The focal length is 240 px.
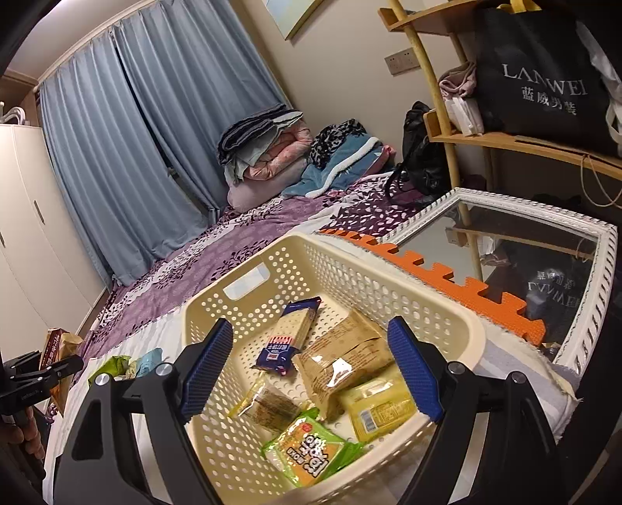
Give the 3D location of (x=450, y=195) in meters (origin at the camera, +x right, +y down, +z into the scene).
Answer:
(0.317, -0.136, 0.463)

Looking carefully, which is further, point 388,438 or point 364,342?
point 364,342

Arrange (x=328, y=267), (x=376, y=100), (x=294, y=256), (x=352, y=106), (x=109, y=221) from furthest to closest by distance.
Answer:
(x=109, y=221)
(x=352, y=106)
(x=376, y=100)
(x=294, y=256)
(x=328, y=267)

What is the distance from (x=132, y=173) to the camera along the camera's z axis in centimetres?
121.4

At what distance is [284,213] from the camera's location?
1.08 meters

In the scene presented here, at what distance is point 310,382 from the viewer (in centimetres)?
20.1

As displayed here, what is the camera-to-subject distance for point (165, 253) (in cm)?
145.8

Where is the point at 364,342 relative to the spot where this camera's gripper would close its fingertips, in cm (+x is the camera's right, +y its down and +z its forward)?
(4.8, 4.2, 7.6)

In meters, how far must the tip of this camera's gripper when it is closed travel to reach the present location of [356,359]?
0.09

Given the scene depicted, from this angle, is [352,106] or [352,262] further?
[352,106]

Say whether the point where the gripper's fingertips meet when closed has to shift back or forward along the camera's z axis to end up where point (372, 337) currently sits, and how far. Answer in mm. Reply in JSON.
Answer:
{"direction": "forward", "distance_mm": 80}

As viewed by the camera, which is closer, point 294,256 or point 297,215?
point 294,256

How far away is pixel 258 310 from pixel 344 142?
1068 millimetres

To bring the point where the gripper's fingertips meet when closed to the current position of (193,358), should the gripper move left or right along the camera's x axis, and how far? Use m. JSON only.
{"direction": "left", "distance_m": 0.045}

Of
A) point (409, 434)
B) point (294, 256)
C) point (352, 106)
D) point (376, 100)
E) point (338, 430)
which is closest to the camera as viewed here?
point (409, 434)

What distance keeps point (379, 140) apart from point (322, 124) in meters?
0.52

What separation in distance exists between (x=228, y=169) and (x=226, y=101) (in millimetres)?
620

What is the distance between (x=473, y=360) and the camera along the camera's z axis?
0.09m

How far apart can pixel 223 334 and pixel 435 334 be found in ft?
0.46

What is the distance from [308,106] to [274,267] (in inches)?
59.68

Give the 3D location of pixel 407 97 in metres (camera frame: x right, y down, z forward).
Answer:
(0.397, -0.643, 0.755)

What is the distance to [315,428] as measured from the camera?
0.16 m

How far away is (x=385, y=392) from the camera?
0.17m

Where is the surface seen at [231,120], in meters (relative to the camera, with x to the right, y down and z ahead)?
(-0.584, -1.003, 1.499)

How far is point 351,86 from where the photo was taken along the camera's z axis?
3.218 feet

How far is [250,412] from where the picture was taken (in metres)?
0.18

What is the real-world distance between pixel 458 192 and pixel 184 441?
59.5 centimetres
